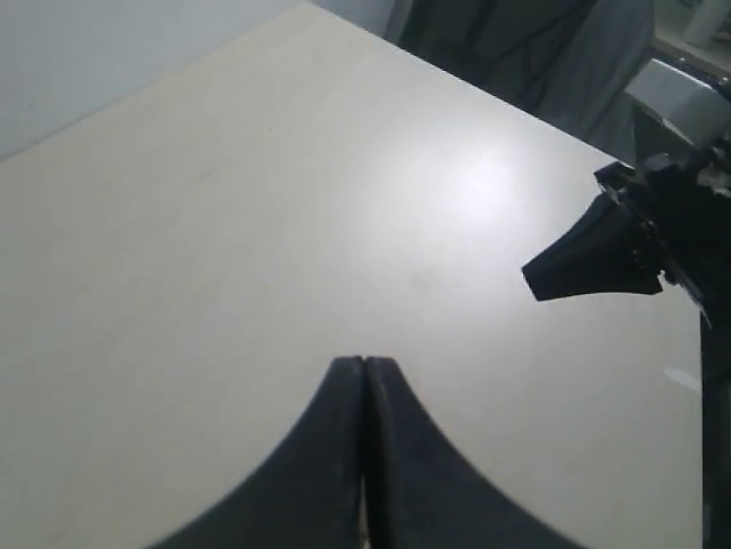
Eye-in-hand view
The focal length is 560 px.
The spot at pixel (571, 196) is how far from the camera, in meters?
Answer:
0.773 m or so.
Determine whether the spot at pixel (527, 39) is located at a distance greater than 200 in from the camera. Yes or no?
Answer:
no
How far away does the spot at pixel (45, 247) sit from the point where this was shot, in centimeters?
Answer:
The camera is 47.5 cm from the spot at pixel (45, 247).
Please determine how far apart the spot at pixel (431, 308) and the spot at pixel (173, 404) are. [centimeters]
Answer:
roughly 25.7 cm
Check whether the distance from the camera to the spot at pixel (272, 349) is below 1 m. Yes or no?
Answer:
yes
